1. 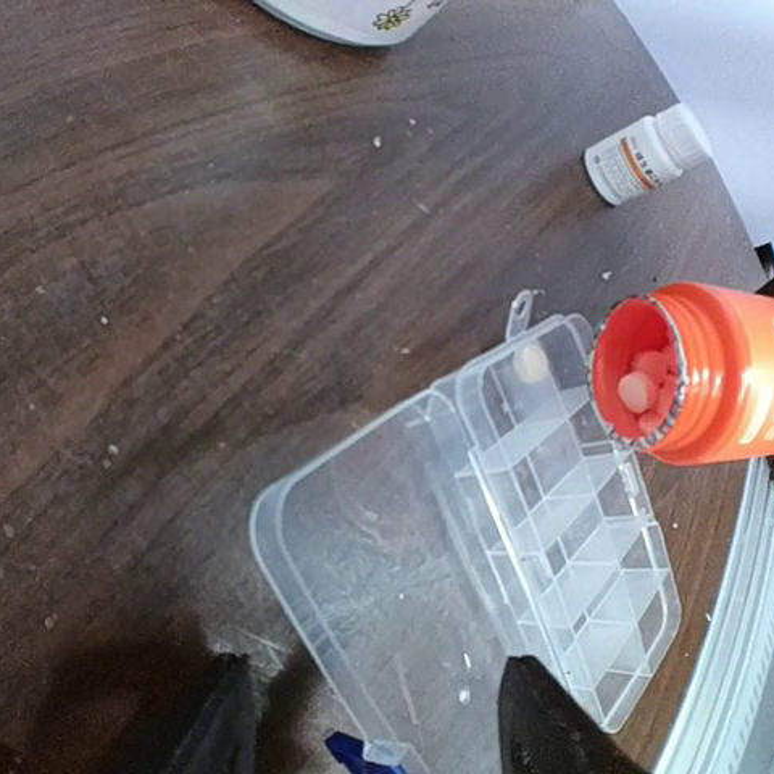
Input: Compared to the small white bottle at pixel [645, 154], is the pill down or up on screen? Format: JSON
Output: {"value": "down"}
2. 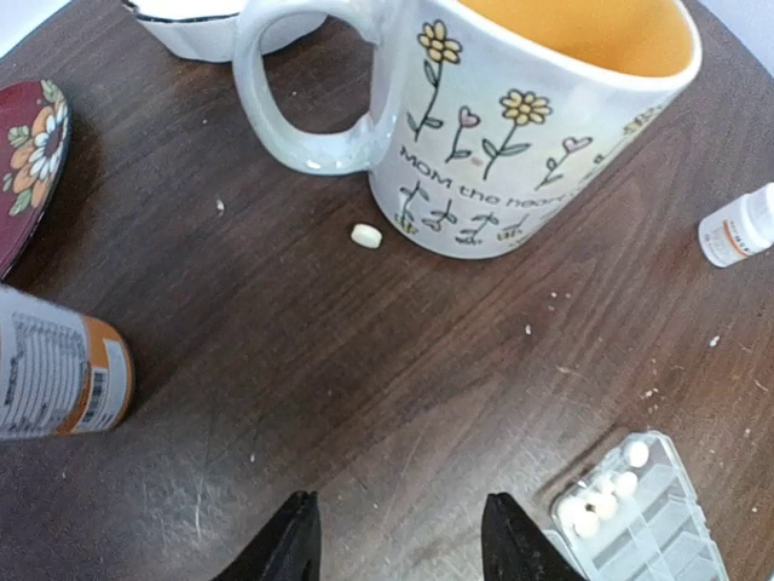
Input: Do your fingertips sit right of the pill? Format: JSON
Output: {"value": true}
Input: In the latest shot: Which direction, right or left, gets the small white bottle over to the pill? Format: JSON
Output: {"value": "left"}
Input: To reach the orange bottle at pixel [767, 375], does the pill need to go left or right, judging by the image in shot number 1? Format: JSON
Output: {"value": "right"}
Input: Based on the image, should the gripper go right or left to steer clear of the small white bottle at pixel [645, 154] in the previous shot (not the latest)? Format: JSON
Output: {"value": "left"}
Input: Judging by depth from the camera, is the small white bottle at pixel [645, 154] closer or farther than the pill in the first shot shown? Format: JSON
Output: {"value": "farther"}
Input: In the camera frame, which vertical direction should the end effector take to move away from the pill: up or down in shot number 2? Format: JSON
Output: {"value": "down"}
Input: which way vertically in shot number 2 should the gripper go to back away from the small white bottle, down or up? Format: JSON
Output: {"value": "down"}
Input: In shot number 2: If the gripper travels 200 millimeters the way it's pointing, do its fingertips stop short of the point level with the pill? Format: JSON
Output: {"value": false}
